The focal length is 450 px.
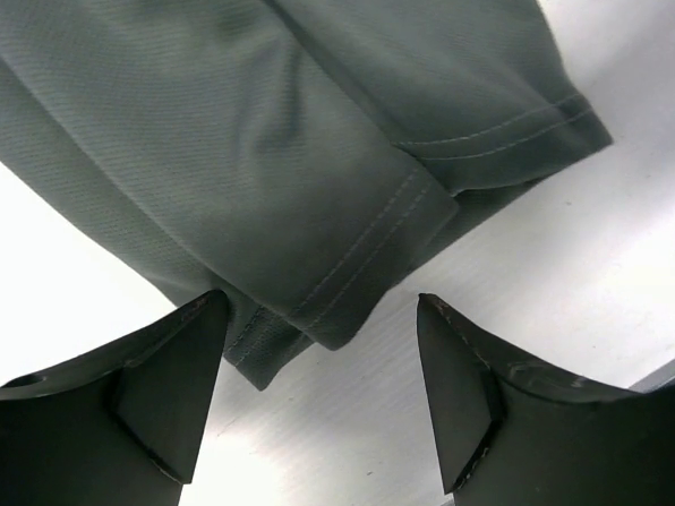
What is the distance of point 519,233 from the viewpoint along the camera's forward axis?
16.8 cm

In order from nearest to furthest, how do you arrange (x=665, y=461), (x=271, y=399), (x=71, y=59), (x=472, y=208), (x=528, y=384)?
(x=665, y=461) < (x=528, y=384) < (x=71, y=59) < (x=472, y=208) < (x=271, y=399)

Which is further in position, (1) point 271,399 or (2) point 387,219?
(1) point 271,399

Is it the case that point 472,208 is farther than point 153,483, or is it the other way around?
point 472,208

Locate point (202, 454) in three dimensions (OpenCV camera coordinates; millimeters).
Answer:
(-57, 85, 186)

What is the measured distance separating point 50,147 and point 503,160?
13.8 cm

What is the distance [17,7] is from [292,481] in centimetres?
19.4

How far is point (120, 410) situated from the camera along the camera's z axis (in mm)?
78

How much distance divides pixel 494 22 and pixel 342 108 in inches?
2.15

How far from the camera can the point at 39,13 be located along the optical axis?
0.122m

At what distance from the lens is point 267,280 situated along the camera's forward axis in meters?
0.136

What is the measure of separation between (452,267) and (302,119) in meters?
0.079

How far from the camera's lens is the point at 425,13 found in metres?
0.132

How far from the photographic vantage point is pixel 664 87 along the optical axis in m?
0.156

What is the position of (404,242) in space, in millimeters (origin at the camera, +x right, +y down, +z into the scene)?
(22, -3, 146)

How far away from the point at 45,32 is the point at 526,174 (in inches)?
5.68

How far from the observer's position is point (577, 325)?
0.591 ft

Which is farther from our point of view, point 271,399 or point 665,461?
point 271,399

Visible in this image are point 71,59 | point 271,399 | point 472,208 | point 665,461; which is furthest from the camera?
point 271,399

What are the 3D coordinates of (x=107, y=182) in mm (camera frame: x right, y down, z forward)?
(-72, -22, 138)

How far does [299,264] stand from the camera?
0.137 metres

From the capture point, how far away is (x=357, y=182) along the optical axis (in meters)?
0.139

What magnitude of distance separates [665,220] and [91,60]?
0.206 meters
